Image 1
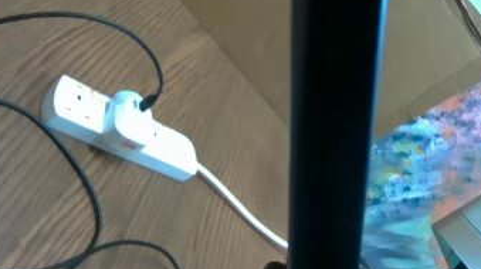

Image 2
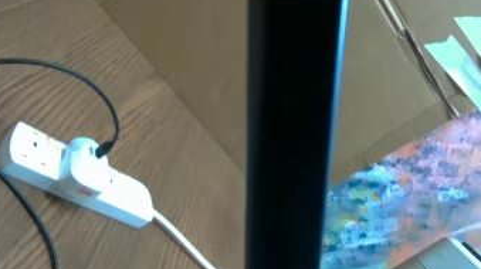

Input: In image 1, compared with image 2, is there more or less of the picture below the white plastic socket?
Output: more
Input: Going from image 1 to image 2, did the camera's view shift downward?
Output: no
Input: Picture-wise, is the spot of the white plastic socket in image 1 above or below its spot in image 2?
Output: above
